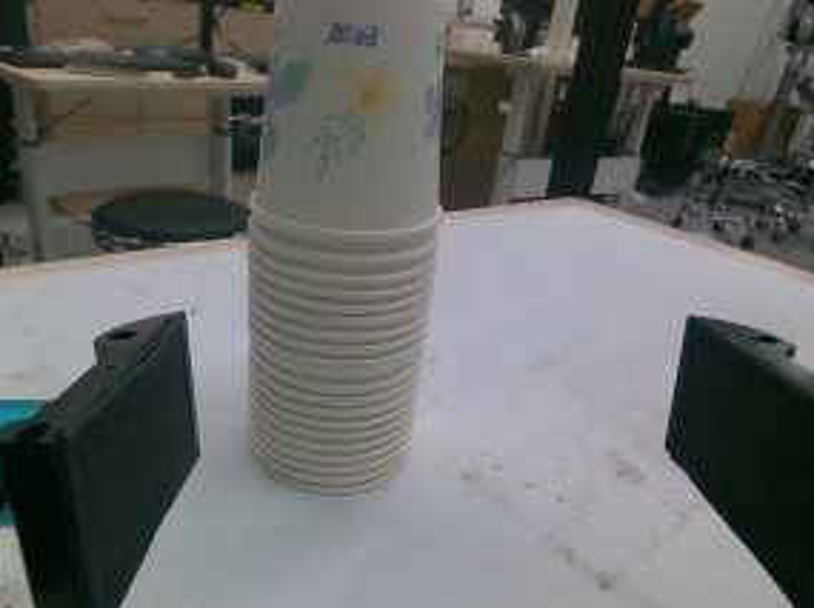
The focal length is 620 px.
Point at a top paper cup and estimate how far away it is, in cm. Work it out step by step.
Position in the image: (352, 109)
Edge pixels: (267, 109), (441, 116)
Size in pixels = √((441 - 267)² + (116 - 109)²) = 174 px
Physical size ≈ 5.7 cm
Depth = focal length · physical size / size in pixels = 620 · 5.7 / 174 = 20.3 cm
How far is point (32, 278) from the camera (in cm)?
40.4
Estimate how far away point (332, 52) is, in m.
0.182
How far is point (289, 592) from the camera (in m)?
0.208
